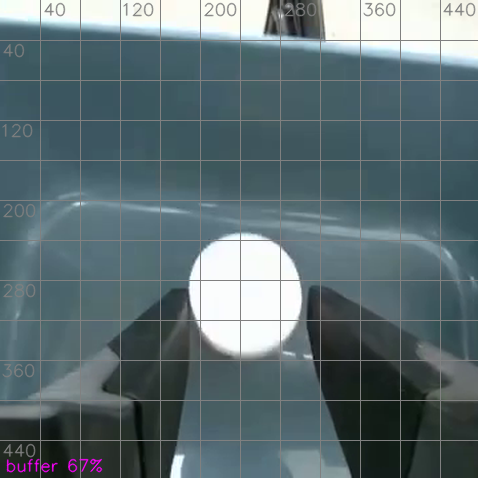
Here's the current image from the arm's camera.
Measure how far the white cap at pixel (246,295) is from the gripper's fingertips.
around 1 centimetre
